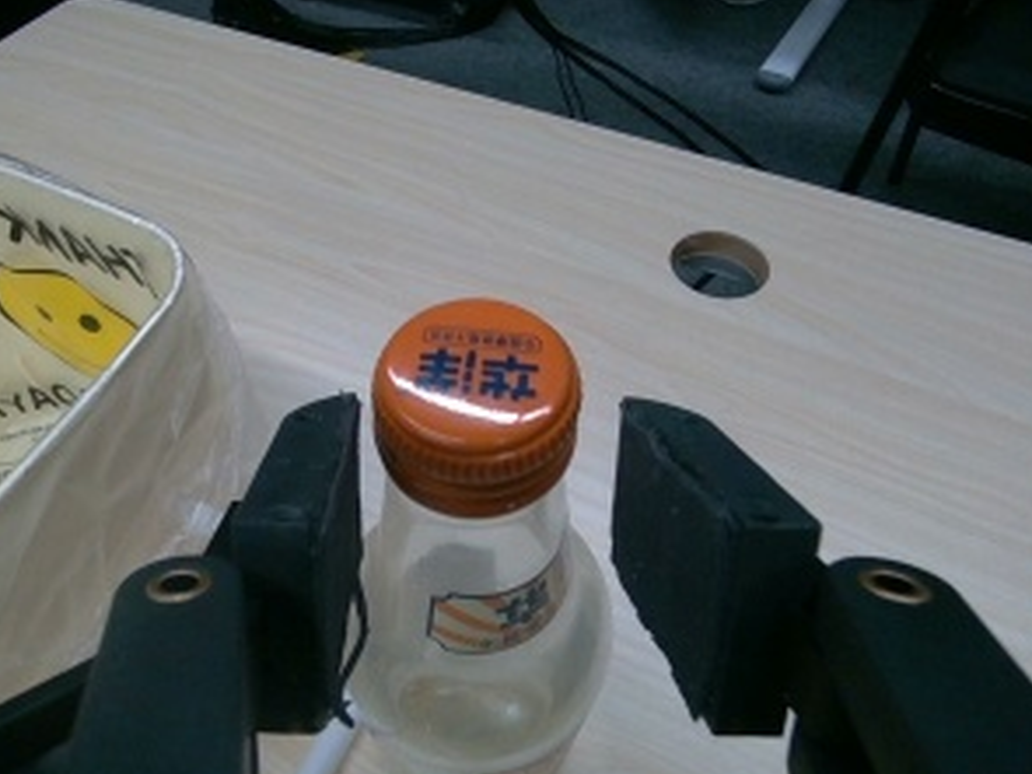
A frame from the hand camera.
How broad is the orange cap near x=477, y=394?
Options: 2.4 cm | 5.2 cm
2.4 cm
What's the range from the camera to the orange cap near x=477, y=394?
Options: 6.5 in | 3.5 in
3.5 in
